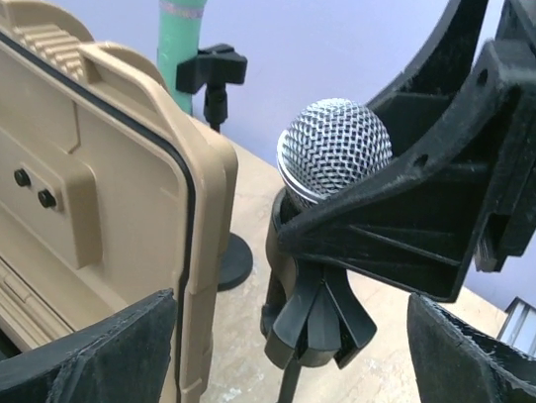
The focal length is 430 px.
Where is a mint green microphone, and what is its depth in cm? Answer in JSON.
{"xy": [176, 18], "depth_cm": 34.6}
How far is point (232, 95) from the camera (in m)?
0.826
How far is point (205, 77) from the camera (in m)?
0.397
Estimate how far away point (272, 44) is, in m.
0.718
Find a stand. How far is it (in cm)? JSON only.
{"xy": [214, 69], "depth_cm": 40.1}
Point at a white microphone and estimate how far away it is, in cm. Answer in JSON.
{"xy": [333, 147], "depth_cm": 16.9}
